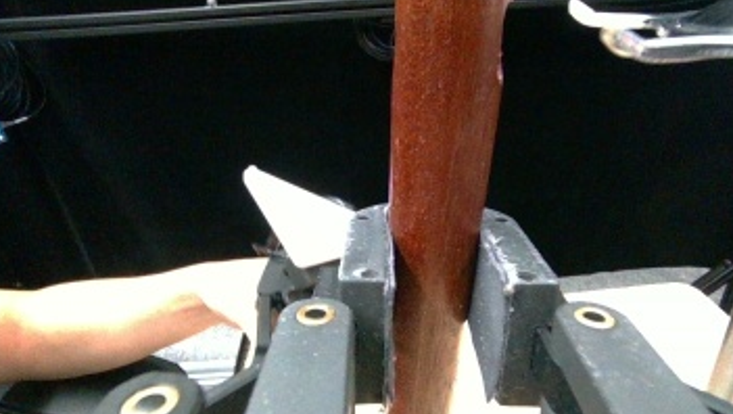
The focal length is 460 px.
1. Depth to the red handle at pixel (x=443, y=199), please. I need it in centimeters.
I'd say 7.9 cm.
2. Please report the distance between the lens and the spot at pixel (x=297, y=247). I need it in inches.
10.2 in from the camera.
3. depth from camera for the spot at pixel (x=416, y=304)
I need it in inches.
Around 3.6 in.
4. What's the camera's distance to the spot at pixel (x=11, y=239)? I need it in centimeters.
Looks like 122.4 cm.
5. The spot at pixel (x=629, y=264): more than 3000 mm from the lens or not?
no
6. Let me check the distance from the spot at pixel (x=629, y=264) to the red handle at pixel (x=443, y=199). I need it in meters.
Around 1.456 m.
